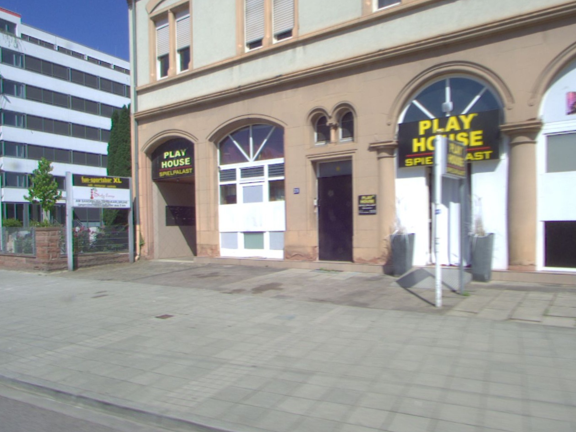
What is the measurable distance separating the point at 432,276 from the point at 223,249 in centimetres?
691

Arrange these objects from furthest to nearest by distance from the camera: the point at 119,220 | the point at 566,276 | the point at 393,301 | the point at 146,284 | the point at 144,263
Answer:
the point at 119,220
the point at 144,263
the point at 146,284
the point at 566,276
the point at 393,301

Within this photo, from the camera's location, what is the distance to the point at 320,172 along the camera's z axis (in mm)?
11741

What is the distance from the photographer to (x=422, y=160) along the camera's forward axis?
7.52 metres

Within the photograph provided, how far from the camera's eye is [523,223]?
8.75m

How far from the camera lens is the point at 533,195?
8.66m

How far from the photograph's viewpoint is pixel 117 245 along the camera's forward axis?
16.3 m

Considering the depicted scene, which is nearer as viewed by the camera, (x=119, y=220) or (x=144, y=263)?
(x=144, y=263)

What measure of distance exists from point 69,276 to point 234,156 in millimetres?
5669

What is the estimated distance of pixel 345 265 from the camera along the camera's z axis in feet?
35.3

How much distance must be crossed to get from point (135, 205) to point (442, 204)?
10665mm

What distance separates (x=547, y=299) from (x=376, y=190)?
14.7ft

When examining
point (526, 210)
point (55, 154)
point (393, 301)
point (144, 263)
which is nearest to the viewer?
point (393, 301)

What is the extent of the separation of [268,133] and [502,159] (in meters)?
5.99

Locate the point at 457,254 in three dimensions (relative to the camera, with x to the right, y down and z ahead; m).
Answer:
(3.35, 0.74, 8.85)

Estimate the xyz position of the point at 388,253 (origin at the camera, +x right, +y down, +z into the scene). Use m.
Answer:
(2.29, 0.82, 10.19)

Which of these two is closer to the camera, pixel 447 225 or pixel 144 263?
pixel 447 225

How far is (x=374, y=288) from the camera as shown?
8659mm

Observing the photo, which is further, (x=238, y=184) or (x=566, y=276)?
(x=238, y=184)

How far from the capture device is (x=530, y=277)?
842 centimetres

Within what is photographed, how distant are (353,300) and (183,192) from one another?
8.38 m

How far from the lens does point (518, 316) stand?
6246 mm

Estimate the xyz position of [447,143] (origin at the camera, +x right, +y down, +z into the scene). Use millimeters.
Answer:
(3363, -1464, 9486)
